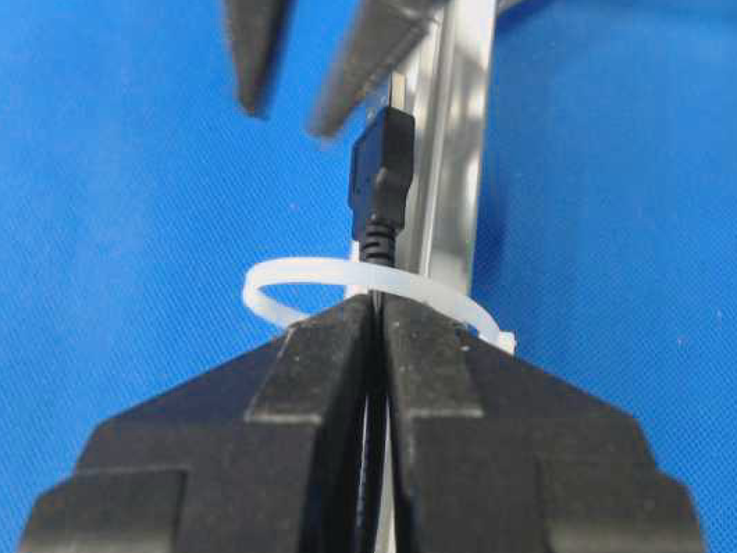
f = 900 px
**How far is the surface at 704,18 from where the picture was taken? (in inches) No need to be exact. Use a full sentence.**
From the lens, the surface at 704,18 is about 11 in away.

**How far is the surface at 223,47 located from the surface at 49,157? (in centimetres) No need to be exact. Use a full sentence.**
Going straight from the surface at 223,47 to the surface at 49,157 covers 6 cm.

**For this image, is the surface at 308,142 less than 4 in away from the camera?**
No.

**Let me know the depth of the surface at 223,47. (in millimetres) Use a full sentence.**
The camera is separated from the surface at 223,47 by 264 mm.

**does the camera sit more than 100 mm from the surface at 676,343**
Yes.

